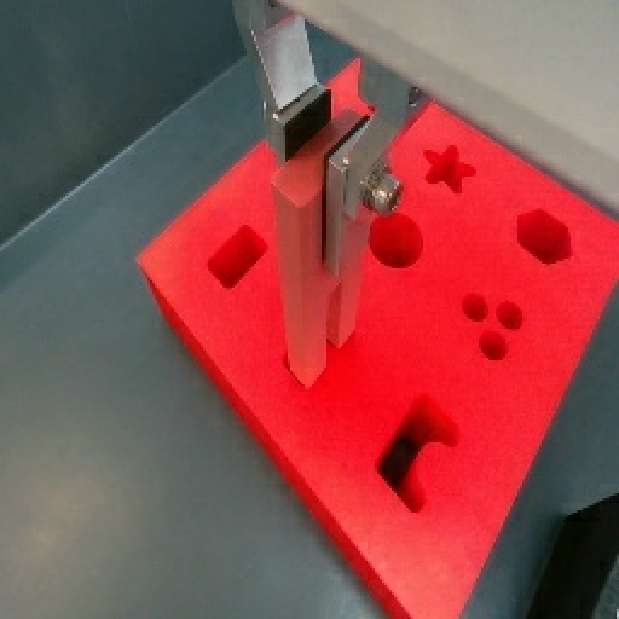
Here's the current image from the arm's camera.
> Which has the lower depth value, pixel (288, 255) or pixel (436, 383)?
pixel (288, 255)
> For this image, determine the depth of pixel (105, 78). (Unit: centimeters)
32.3
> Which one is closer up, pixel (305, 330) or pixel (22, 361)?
pixel (305, 330)
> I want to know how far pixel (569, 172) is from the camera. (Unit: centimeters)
6.1
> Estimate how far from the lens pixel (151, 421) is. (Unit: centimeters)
24.7
